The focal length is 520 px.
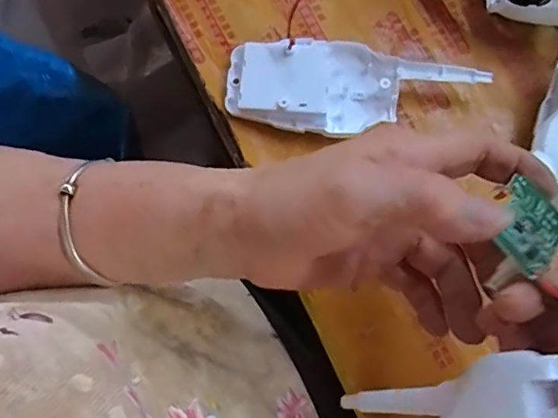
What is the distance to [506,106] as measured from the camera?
0.356 metres

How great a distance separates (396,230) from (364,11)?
0.653ft

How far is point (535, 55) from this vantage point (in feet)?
1.185

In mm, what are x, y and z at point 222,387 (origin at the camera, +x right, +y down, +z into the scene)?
(-31, 98, 285)

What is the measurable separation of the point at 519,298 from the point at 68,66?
1.449 ft

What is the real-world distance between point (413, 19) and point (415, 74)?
0.184 ft

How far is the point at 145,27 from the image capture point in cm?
58.3

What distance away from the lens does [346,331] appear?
12.32 inches

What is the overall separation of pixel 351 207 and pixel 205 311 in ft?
0.502

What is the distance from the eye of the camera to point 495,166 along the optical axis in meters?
0.232

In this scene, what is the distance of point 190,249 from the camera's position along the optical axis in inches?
9.24

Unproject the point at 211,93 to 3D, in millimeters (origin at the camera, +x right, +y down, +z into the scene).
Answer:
(-45, -77, 347)

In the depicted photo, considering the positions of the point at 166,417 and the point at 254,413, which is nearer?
the point at 166,417

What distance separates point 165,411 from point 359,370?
11.5cm

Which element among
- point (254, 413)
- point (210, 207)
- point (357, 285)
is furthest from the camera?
point (357, 285)

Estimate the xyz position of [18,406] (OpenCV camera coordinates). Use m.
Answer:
(-0.087, 0.067, 0.174)

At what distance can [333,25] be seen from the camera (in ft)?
1.215

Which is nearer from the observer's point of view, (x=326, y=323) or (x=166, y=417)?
(x=166, y=417)

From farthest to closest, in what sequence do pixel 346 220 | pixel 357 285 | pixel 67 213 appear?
pixel 357 285, pixel 67 213, pixel 346 220

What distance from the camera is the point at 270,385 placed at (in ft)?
1.023

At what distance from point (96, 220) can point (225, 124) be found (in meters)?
0.131

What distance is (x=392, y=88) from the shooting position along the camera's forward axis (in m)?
0.332

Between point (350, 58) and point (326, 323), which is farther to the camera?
point (350, 58)
